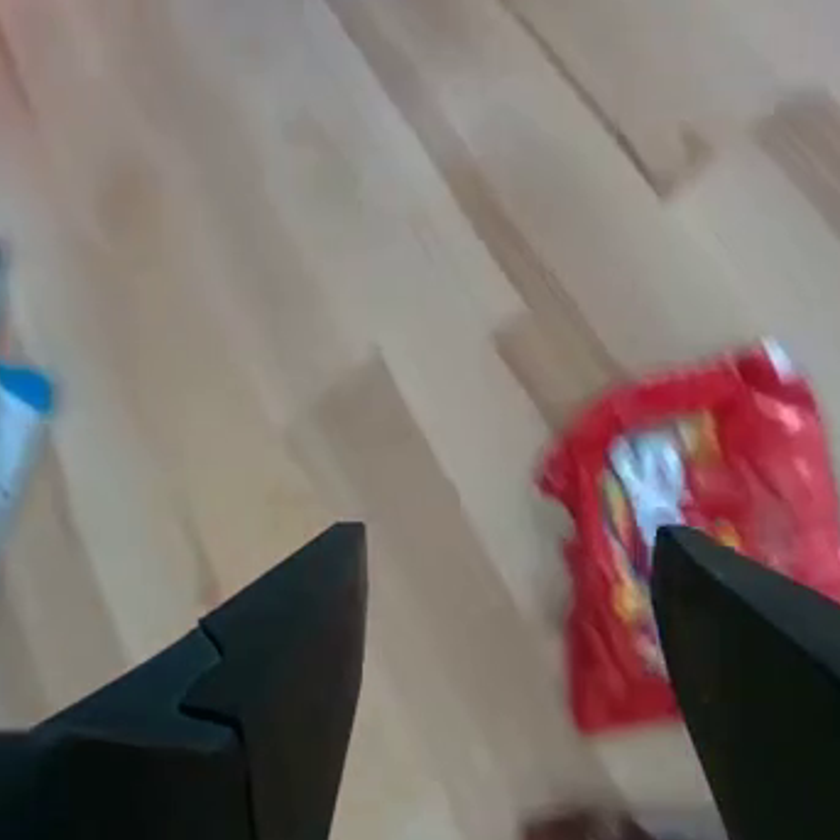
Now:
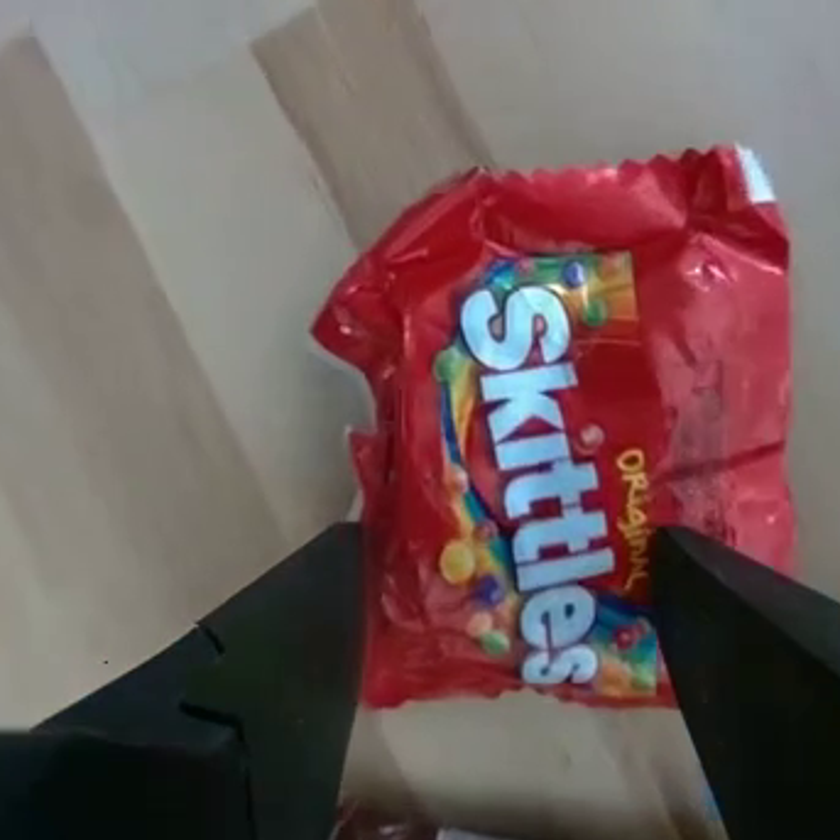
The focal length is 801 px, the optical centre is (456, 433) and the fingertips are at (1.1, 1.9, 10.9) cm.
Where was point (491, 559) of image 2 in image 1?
[649, 607]
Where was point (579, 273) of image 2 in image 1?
[681, 428]
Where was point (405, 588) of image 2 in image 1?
[598, 627]
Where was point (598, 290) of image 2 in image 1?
[694, 435]
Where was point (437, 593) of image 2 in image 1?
[618, 634]
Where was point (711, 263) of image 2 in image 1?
[759, 408]
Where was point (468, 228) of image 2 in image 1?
[614, 413]
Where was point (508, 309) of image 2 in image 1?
[641, 454]
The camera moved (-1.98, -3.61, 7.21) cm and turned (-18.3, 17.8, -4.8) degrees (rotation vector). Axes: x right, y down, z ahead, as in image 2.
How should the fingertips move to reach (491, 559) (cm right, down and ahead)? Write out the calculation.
Match in image 1: (649, 607)
Lens distortion: small
Without the rotation = (649, 607) rotated by (18.3, -17.8, 4.8) degrees = (390, 350)
Disparity in y = 350 - 559 = -209 px
Pixels from centre = 350 - 433 = -83 px
Depth = (focal length * move down - pixels from centre * move ahead) / disparity = (801 * (-3.61) - (-83) * 7.21) / (-209) = (-2891.61 - (-598.43)) / (-209) = -2293.18 / (-209) = 11.0 cm
Right of the camera = (x - centre x) * depth / focal length = (491 - 456) * 11.0 / 801 = 0.5 cm
Down from the camera = (y - centre y) * depth / focal length = (559 - 433) * 11.0 / 801 = 1.7 cm
From the fingertips = (right, down, depth) - fingertips = (0.5, 1.7, 11.0) - (1.1, 1.9, 10.9) = (-0.6, -0.2, 0.1) cm
Between the fingers? yes
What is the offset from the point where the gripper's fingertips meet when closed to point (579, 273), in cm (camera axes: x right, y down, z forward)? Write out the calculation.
Match in image 1: (681, 428)
Lens distortion: small
Without the rotation = (681, 428) rotated by (18.3, -17.8, 4.8) degrees = (440, 175)
Disparity in x = 440 - 579 = -139 px
Pixels from centre = 440 - 456 = -16 px
Depth = (focal length * move right - pixels from centre * move ahead) / disparity = (801 * (-1.98) - (-16) * 7.21) / (-139) = (-1585.98 - (-115.36)) / (-139) = -1470.62 / (-139) = 10.6 cm
Right of the camera = (x - centre x) * depth / focal length = (579 - 456) * 10.6 / 801 = 1.6 cm
Down from the camera = (y - centre y) * depth / focal length = (273 - 433) * 10.6 / 801 = -2.1 cm
From the fingertips = (right, down, depth) - fingertips = (1.6, -2.1, 10.6) - (1.1, 1.9, 10.9) = (0.5, -4.0, -0.3) cm
Between the fingers? no
